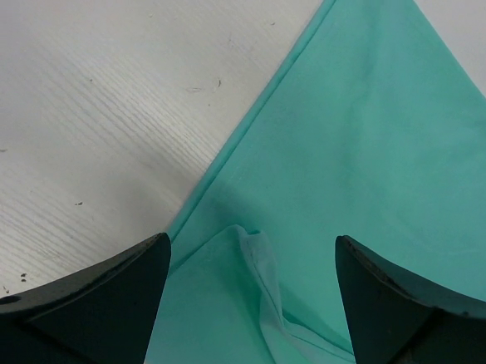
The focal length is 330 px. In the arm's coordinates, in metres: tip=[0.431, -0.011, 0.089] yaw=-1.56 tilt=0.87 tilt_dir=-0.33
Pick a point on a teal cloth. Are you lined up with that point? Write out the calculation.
Teal cloth: pixel (371, 141)
Spot straight below the gripper: (218, 220)
Gap right in the picture ≈ 0.119 m
Gap up in the picture ≈ 0.057 m
Picture right, in the arm's axes = (cos(yaw), sin(yaw)) = (cos(-1.56), sin(-1.56)) = (0.011, -1.000)
Picture up, in the arm's axes = (-sin(yaw), cos(yaw)) = (1.000, 0.011)
Move = gap right × picture right + gap up × picture up = 0.119 × (0.011, -1.000) + 0.057 × (1.000, 0.011) = (0.058, -0.118) m
Goal = tip + move = (0.431, -0.011) + (0.058, -0.118) = (0.489, -0.129) m
Distance to move = √(0.058² + (-0.118)²) = 0.131 m
Lined up (within 0.02 m)? 0.131 ≥ 0.02, so no
